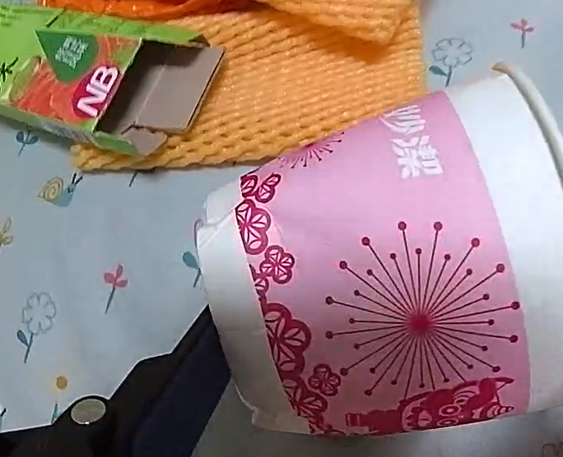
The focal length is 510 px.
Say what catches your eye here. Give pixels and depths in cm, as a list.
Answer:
- paper cup (401, 262): 9.6 cm

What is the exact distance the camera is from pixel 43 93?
0.180 metres

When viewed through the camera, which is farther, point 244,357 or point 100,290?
point 100,290

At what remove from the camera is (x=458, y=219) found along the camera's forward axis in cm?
9.3

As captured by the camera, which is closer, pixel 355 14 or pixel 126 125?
pixel 355 14

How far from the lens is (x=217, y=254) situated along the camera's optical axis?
11.1 centimetres

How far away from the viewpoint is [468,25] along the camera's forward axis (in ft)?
0.638

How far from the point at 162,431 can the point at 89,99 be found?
126 millimetres

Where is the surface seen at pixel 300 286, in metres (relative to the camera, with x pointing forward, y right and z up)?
(0.103, 0.004, -0.012)

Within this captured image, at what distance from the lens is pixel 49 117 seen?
174 mm

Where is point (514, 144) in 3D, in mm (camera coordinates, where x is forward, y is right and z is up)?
(93, 47, 17)

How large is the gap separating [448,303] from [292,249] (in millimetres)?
33

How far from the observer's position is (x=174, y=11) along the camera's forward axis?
0.656ft

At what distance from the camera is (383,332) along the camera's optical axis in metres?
0.099

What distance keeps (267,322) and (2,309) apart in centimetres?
13.7

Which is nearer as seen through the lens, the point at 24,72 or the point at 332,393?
the point at 332,393

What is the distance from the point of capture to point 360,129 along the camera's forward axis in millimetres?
113

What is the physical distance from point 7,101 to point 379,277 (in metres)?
0.171
